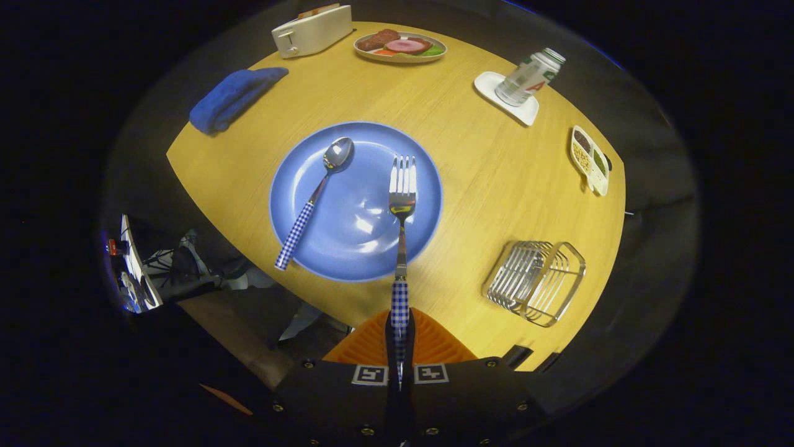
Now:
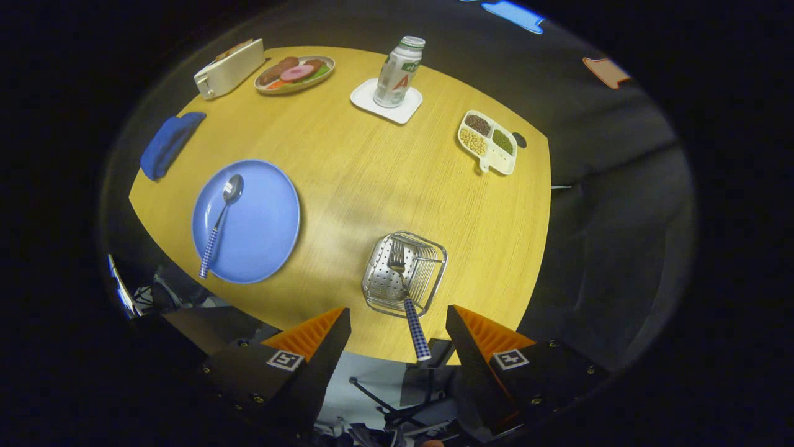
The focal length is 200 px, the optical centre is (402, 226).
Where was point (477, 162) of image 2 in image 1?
[583, 179]
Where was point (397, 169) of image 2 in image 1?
[527, 172]
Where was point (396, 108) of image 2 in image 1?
[517, 107]
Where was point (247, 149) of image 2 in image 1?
[352, 111]
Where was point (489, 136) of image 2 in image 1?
[591, 155]
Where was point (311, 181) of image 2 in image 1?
[443, 165]
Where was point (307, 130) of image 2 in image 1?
[434, 106]
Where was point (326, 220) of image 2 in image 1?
[459, 213]
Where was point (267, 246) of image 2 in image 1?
[379, 233]
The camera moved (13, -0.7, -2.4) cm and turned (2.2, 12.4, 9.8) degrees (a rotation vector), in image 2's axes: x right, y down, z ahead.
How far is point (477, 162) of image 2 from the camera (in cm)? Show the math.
In image 1: (583, 179)
Lens distortion: too large to triangulate
Depth ≈ 37.6 cm
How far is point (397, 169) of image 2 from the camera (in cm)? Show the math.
In image 1: (527, 172)
Lens distortion: too large to triangulate
Depth ≈ 32.8 cm
